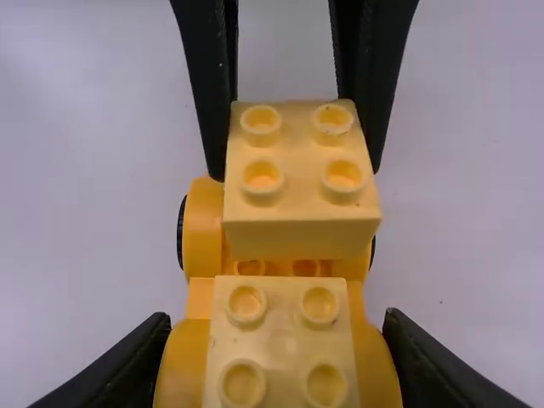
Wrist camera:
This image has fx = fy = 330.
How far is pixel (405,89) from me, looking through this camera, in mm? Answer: 177 millimetres
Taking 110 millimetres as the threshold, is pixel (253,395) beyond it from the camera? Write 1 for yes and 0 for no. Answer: 0
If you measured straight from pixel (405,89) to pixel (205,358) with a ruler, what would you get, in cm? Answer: 16.7 centimetres
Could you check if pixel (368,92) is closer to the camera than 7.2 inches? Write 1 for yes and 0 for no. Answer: 1
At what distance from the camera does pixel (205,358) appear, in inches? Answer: 2.7 inches
